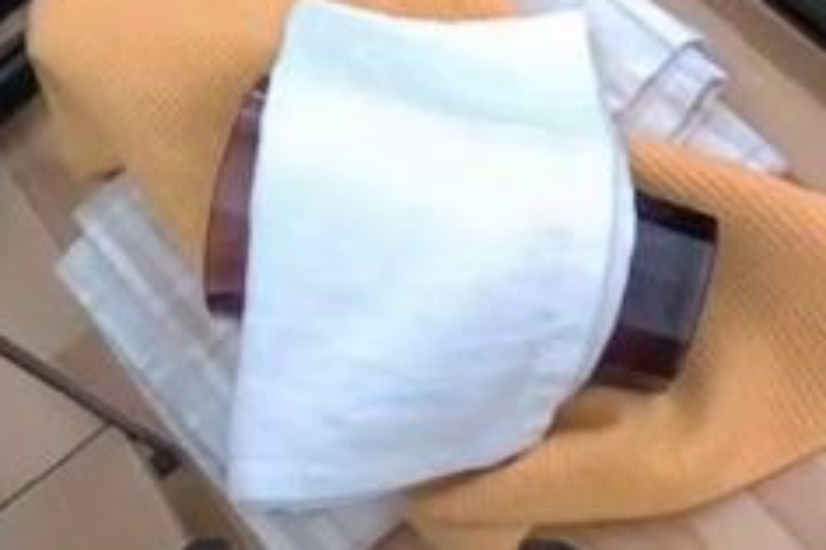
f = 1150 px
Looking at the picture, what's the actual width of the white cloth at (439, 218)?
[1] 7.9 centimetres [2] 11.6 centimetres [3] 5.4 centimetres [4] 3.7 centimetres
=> 2
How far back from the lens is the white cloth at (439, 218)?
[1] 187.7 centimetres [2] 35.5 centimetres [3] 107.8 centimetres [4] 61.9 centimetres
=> 2
